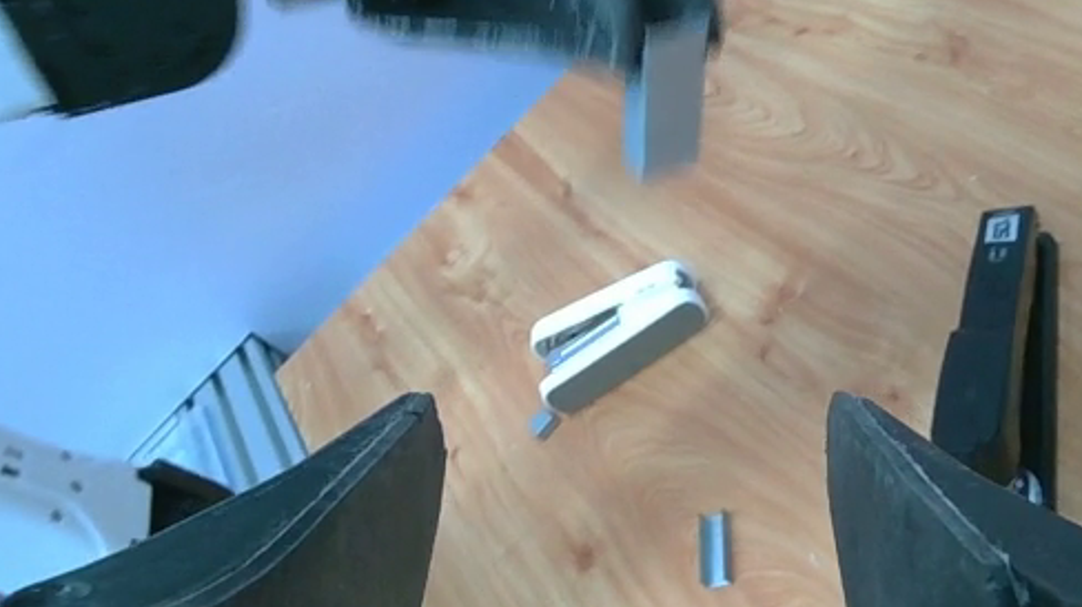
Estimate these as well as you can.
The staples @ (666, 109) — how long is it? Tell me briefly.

Somewhere around 27 millimeters.

